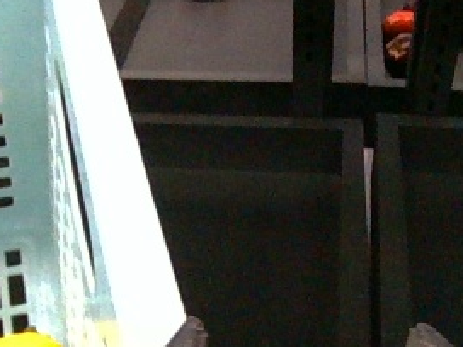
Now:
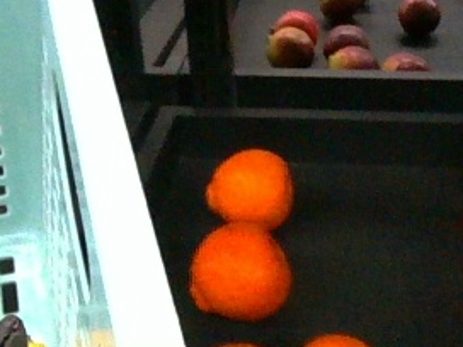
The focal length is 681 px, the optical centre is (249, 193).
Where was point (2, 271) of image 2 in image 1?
[9, 263]
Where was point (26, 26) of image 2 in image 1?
[28, 14]
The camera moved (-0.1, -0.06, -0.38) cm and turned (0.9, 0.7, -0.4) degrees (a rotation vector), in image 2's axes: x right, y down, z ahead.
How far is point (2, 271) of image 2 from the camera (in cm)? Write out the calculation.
Match in image 1: (9, 263)
Lens distortion: small
With the camera's turn undone = (9, 263) rotated by (-0.9, -0.7, 0.4) degrees = (-1, 272)
Shift in x = -1 - 2 = -3 px, too small to triangulate
Estimated depth ≈ 40.4 cm
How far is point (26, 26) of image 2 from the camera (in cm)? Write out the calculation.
Match in image 1: (28, 14)
Lens distortion: small
With the camera's turn undone = (28, 14) rotated by (-0.9, -0.7, 0.4) degrees = (21, 23)
Shift in x = 21 - 26 = -5 px, too small to triangulate
Estimated depth ≈ 32.7 cm
